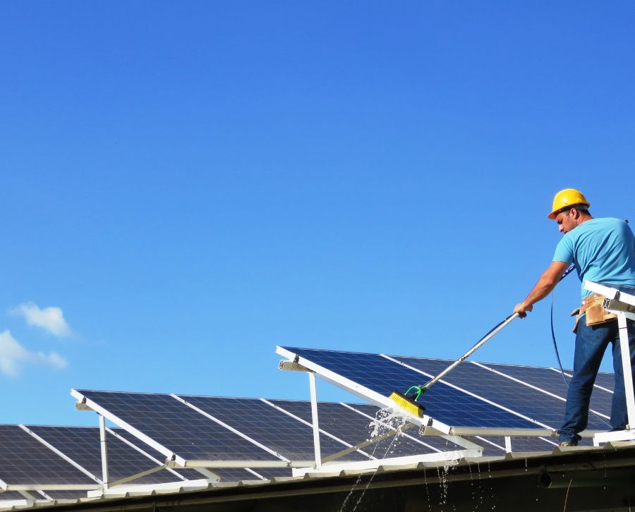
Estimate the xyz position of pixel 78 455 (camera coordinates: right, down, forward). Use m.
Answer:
(-4.00, 3.35, 16.16)

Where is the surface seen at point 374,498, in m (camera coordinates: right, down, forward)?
(0.49, 2.08, 8.26)

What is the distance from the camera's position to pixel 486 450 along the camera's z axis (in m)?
12.4

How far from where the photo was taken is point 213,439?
42.5ft

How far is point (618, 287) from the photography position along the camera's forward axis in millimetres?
7898

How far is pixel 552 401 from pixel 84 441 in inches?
359

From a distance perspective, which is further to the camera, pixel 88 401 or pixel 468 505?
pixel 88 401

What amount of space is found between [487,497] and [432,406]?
5.25 feet

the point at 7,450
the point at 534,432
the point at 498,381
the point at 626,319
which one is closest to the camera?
the point at 626,319

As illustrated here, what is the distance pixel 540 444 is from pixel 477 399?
293 centimetres

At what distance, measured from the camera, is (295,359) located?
1027 centimetres

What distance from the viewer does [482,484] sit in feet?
25.4

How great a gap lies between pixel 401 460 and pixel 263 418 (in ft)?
23.3

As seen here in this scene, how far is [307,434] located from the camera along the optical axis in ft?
48.5

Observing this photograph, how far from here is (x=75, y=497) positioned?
16.9m

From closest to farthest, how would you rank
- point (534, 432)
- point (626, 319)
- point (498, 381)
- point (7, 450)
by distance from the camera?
point (626, 319), point (534, 432), point (498, 381), point (7, 450)

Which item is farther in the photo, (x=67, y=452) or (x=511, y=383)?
(x=67, y=452)

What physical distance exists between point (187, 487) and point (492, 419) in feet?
9.78

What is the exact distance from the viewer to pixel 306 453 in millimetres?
13648

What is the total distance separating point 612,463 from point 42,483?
395 inches

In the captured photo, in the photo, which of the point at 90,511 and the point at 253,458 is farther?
the point at 253,458

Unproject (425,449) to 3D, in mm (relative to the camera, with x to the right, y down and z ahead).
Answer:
(1586, 2855, 14227)

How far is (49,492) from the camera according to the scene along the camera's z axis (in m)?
16.9
